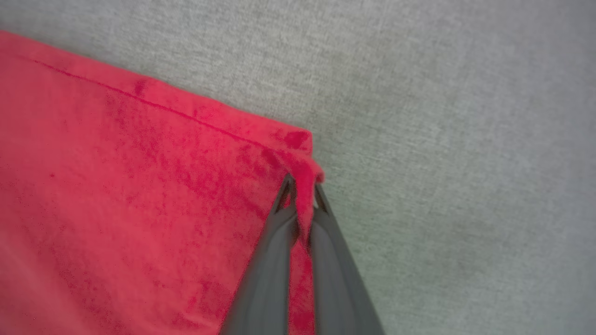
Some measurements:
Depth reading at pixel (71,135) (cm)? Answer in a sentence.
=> Pixel (71,135) appears at a camera distance of 9 cm.
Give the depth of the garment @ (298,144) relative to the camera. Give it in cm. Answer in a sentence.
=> From the viewpoint of this photo, the garment @ (298,144) is 10 cm away.
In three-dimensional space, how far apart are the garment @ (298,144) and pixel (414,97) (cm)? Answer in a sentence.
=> From the garment @ (298,144) to pixel (414,97) it is 6 cm.
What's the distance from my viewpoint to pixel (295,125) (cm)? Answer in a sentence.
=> Pixel (295,125) lies at roughly 10 cm from the camera.
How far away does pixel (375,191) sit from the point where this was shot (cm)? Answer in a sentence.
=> From where the picture was taken, pixel (375,191) is about 11 cm away.
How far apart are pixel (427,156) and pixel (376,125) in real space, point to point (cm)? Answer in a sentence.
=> The segment joining pixel (427,156) and pixel (376,125) has a length of 3 cm.
